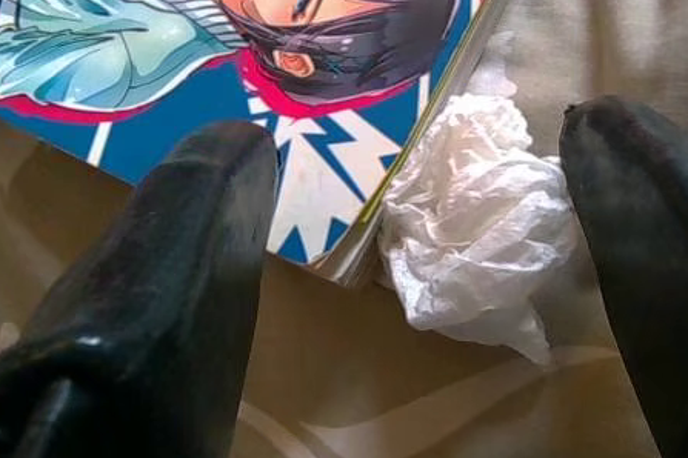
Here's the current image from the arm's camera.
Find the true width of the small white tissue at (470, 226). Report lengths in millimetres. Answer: approximately 34 mm
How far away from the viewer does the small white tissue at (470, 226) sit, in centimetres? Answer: approximately 10.1 cm
